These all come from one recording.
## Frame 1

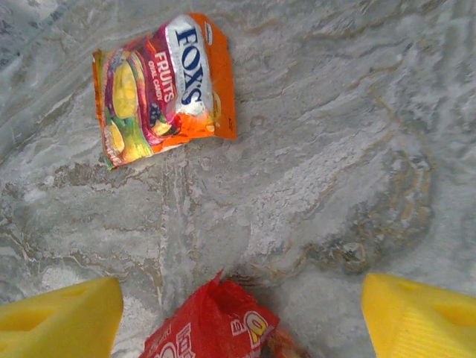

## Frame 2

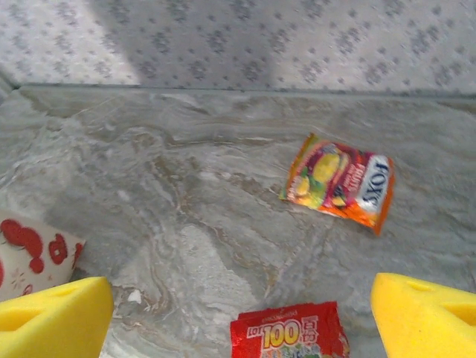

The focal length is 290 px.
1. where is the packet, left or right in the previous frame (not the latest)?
left
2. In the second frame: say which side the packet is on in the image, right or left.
right
